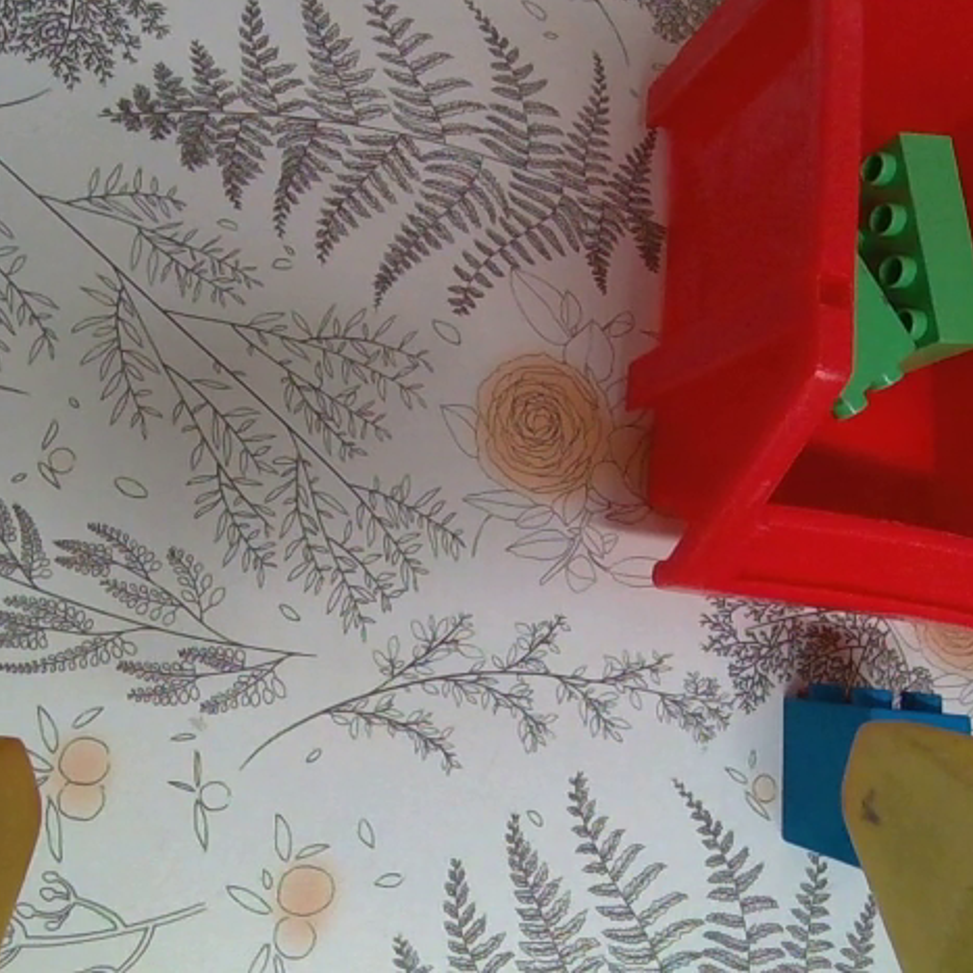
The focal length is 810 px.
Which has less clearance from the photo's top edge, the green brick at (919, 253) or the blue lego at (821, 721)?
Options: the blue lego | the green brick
the green brick
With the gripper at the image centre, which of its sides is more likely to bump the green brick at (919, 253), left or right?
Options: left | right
right
